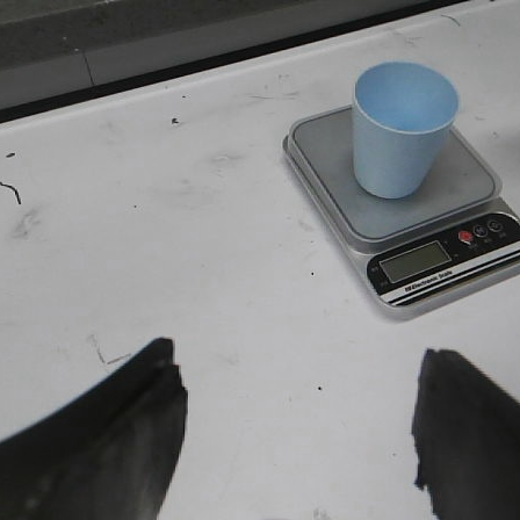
<question>The spot occupied by the scale at (425, 248) is where the cup at (405, 103) needs to end up; what move in the camera's left/right, up/down and forward/back directions gets it there?</question>
<answer>1.6 centimeters right / 11.3 centimeters down / 0.3 centimeters forward</answer>
<question>With the gripper camera view in mind, would the cup be wider than 10 centimeters? Write 1 for yes and 0 for no.</question>
<answer>0</answer>
